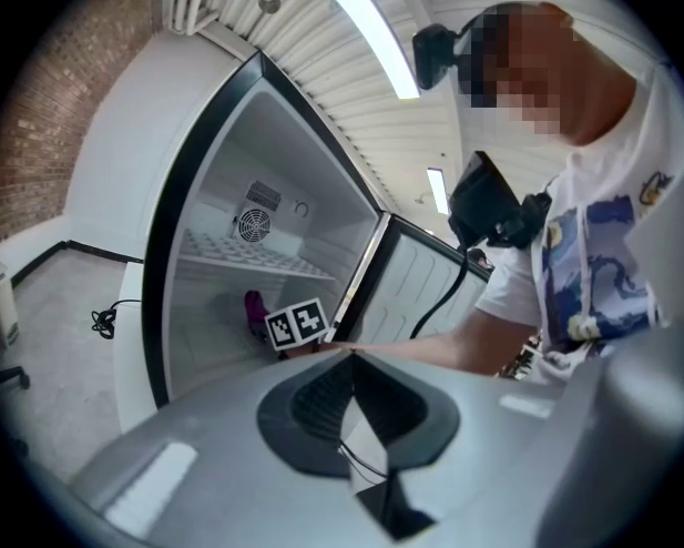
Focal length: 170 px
Input: Of the two, pixel (291, 210) and pixel (245, 241), which one is farther back?
[A] pixel (291, 210)
[B] pixel (245, 241)
Output: A
Input: Estimate the distance between the camera and pixel (210, 169).
[A] 12.1 centimetres
[B] 21.7 centimetres
Output: B
Input: What is the true 3D distance from the cloth at (256, 314) to pixel (291, 210)?
[A] 17.0 centimetres
[B] 26.4 centimetres
[C] 41.2 centimetres
[D] 10.9 centimetres
Output: B
Input: Which is closer to the camera if you compare the cloth at (256, 314) and pixel (414, 122)?
[A] the cloth at (256, 314)
[B] pixel (414, 122)
Output: A
Input: What distance separates pixel (319, 318) from pixel (210, 169)?
[A] 19.0 centimetres
[B] 32.5 centimetres
Output: B
Input: how far between pixel (414, 122) and pixel (425, 290)
[A] 75.0 centimetres
[B] 125.9 centimetres
[C] 211.3 centimetres
Output: C
Input: Figure out whether pixel (363, 149) or pixel (319, 318) is nearer the camera.
[A] pixel (363, 149)
[B] pixel (319, 318)
Output: B
Input: What's the range from the camera to pixel (425, 290)?
[A] 39.3 centimetres
[B] 67.7 centimetres
Output: A
